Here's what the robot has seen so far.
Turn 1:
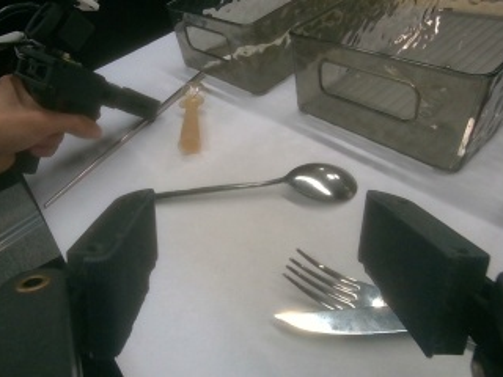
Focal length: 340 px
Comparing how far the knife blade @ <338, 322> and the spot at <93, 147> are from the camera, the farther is the spot at <93, 147>.
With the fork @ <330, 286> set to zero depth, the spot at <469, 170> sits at 46 mm.
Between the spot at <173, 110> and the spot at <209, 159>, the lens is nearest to the spot at <209, 159>.
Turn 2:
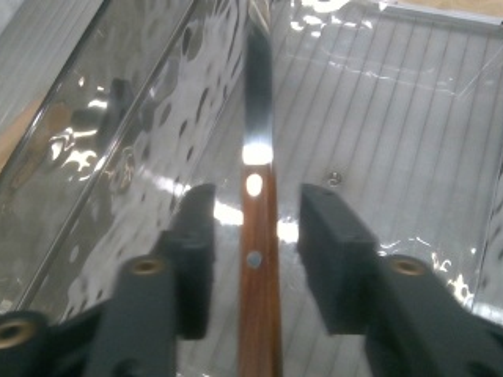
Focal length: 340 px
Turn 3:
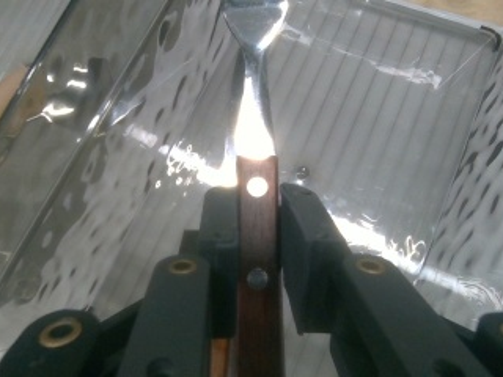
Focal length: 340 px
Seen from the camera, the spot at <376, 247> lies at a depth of 185 mm.
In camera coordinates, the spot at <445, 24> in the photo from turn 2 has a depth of 214 mm.
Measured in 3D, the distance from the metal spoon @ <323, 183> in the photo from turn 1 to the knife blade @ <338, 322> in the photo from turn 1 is 104 mm.
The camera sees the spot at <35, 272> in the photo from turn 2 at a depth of 104 mm.
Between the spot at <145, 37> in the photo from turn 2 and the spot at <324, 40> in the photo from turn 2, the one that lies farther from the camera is the spot at <324, 40> in the photo from turn 2.
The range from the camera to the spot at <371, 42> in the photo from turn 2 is 213 mm.
